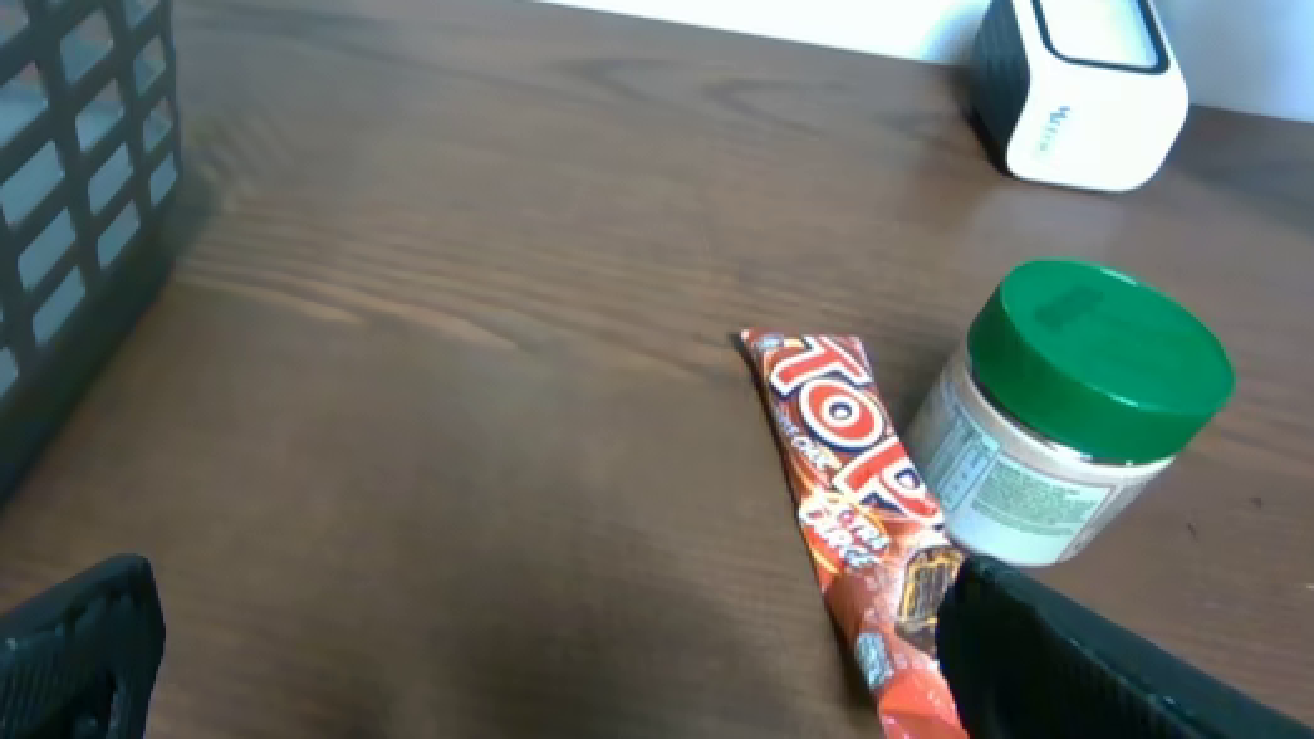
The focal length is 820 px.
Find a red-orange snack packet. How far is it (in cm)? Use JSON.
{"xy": [885, 561], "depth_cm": 24.5}
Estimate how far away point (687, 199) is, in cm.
41.3
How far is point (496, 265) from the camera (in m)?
0.359
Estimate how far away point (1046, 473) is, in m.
0.243
